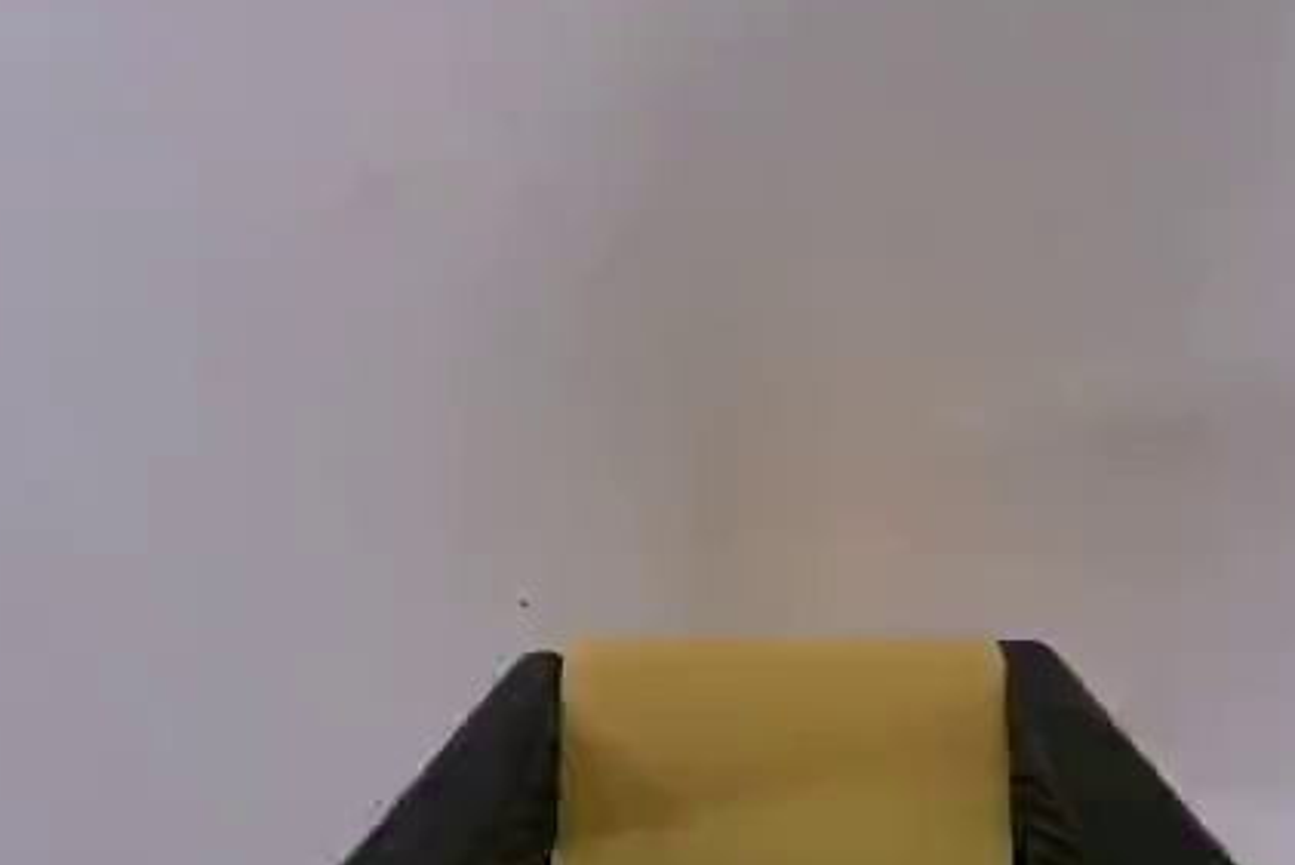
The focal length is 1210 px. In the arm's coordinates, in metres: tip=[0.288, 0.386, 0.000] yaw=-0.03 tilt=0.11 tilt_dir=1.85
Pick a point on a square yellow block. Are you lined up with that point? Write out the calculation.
Square yellow block: at (782, 814)
Going straight down, the gripper lands at: (800, 715)
Error right in the picture ≈ -0.001 m
Error up in the picture ≈ 0.002 m
Picture right, in the arm's axes = (cos(yaw), sin(yaw)) = (cos(-0.03), sin(-0.03)) = (1.000, -0.030)
Picture up, in the arm's axes = (-sin(yaw), cos(yaw)) = (0.030, 1.000)
Move = error right * picture right + error up * picture up = -0.001 * (1.000, -0.030) + 0.002 * (0.030, 1.000) = (-0.001, 0.002) m
Goal = tip + move = (0.288, 0.386) + (-0.001, 0.002) = (0.287, 0.388) m
Distance to move = sqrt((-0.001)^2 + 0.002^2) = 0.002 m
Lined up (within 0.02 m)? 0.002 < 0.02, so yes
